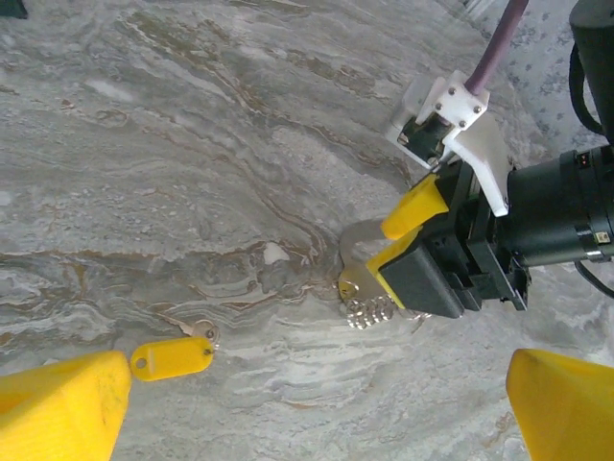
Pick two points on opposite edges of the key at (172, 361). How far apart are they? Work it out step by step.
Actual size ≈ 2.2 cm
Endpoints: (170, 340), (175, 376)
Size in pixels = √((175 − 170)² + (376 − 340)²) = 36 px
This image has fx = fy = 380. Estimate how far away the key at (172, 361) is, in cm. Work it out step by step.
Distance = focal length × actual size ÷ size in pixels = 380 × 2.2 ÷ 36 = 23.2 cm
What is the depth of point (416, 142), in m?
0.19
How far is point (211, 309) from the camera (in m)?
0.26
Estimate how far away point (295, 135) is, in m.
0.36
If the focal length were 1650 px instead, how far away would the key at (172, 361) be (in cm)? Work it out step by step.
Distance = focal length × actual size ÷ size in pixels = 1650 × 2.2 ÷ 36 = 100.8 cm
